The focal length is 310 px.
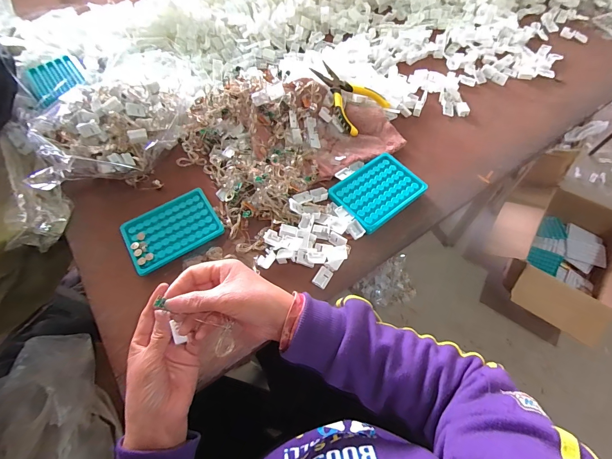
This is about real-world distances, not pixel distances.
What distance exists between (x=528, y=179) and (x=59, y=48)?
1514 mm

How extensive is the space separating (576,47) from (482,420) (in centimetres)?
87.9

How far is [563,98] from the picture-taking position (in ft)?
2.032

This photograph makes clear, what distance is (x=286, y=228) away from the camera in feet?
1.526

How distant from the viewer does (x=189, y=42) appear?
71.9 centimetres

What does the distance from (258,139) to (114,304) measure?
334 mm

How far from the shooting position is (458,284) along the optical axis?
119.4 cm

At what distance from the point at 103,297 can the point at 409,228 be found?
0.457m

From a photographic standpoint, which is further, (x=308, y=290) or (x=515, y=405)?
(x=308, y=290)

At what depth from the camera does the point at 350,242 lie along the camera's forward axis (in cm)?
46.4

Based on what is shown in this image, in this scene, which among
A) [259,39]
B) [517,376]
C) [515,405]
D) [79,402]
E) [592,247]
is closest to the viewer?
[515,405]

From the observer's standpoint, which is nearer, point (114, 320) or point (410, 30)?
point (114, 320)

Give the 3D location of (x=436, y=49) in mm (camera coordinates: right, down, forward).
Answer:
(294, -403, 707)

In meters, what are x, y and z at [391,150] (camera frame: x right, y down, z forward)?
(0.150, -0.137, 0.549)

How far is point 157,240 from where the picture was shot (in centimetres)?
47.3

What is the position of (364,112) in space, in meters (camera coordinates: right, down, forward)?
(0.107, -0.215, 0.581)

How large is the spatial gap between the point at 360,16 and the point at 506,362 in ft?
3.809

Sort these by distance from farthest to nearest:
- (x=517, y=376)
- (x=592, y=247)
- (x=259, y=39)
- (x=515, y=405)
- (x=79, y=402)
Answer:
(x=592, y=247) > (x=517, y=376) > (x=259, y=39) > (x=79, y=402) > (x=515, y=405)

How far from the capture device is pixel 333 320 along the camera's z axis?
30.7cm

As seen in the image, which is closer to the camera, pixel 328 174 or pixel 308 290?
pixel 308 290

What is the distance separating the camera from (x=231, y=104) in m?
0.567

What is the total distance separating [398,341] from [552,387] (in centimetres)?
110.5

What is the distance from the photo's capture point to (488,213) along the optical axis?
4.179 feet
